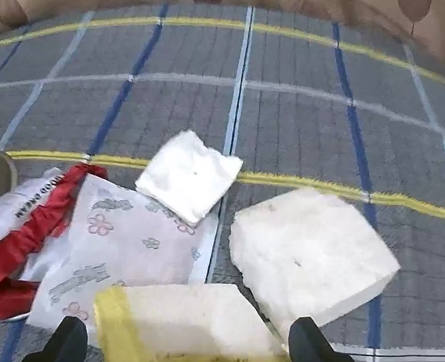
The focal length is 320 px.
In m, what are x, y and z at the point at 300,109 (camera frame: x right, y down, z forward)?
(0.068, -0.063, 0.270)

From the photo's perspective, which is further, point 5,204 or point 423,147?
point 423,147

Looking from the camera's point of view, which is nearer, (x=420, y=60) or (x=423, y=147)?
(x=423, y=147)

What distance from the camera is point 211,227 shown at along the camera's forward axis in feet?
0.628

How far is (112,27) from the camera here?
13.98 inches

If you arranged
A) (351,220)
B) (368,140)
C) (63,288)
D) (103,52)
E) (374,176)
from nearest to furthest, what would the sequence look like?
(63,288) → (351,220) → (374,176) → (368,140) → (103,52)

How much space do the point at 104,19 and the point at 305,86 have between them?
0.268m

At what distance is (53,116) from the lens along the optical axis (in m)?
0.265

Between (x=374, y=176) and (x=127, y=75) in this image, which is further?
(x=127, y=75)

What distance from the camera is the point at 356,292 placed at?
13.8 centimetres

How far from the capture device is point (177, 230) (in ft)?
0.586

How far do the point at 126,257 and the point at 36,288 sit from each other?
5.7cm

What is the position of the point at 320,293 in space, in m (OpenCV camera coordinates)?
(0.047, 0.050, 0.138)

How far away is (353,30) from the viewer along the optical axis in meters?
0.361

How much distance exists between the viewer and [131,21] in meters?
0.359

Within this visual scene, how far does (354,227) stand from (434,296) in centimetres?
8.4

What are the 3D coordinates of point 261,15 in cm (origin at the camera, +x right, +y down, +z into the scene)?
(5.2, -20.5, 35.9)

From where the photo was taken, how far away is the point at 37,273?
145mm

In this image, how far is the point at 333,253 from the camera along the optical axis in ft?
0.501

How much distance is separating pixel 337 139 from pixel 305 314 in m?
0.161

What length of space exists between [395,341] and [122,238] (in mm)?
167

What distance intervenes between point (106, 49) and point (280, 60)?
7.54 inches

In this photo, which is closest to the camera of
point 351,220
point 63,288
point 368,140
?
point 63,288
